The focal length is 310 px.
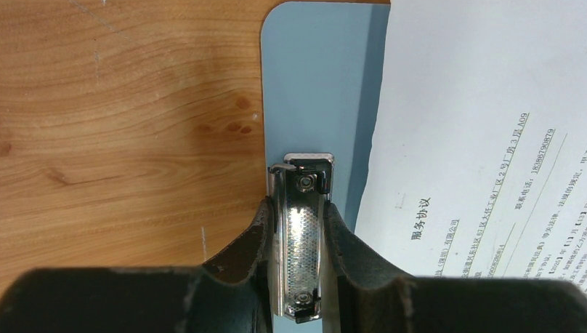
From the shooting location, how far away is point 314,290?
0.165 meters

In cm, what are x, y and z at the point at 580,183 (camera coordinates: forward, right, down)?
(16.9, 16.2, 1.0)

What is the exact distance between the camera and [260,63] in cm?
12.4

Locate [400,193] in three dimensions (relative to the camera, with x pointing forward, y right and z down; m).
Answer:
(0.157, 0.054, 0.014)

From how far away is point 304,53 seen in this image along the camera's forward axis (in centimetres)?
12.6

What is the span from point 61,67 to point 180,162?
5.1 cm

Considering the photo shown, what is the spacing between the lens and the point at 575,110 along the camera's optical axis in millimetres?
150

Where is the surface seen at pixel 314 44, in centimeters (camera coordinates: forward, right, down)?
(12.5, 0.9, -4.8)

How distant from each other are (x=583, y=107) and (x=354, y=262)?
156 millimetres

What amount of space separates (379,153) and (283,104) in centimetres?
5.1

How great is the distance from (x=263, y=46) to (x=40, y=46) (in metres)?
0.074

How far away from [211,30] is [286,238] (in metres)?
0.094

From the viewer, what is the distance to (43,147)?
12.0cm

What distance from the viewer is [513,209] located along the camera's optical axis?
17.1cm

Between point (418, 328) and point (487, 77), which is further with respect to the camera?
point (487, 77)

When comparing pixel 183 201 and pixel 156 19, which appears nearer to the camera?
pixel 156 19

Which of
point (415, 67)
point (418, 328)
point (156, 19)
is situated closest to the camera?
point (418, 328)

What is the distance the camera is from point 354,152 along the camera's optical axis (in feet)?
0.481

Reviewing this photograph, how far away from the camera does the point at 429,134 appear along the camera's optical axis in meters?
0.146

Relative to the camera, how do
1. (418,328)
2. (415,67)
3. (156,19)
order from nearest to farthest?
(418,328), (156,19), (415,67)

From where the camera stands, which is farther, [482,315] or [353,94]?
[353,94]

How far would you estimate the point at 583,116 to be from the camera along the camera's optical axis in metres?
0.152

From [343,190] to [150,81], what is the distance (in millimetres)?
96
